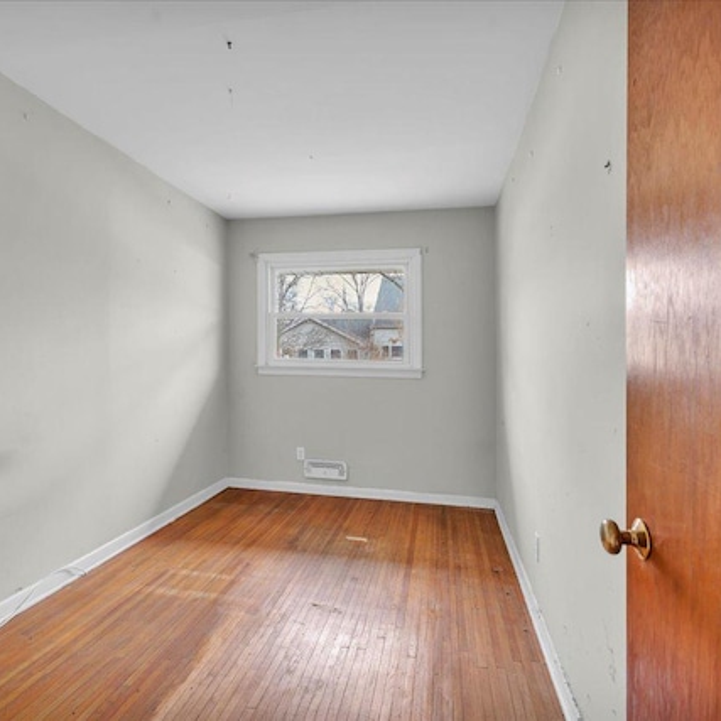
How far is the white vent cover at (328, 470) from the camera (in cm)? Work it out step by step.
Endpoints: (302, 468), (348, 471)
Actual size: about 39.5 cm
Size in pixels = sqrt((348 - 302)^2 + (471 - 468)^2) = 46 px
Focal length: about 450 px
Depth = focal length * actual size / size in pixels = 450 * 39.5 / 46 = 386.4 cm
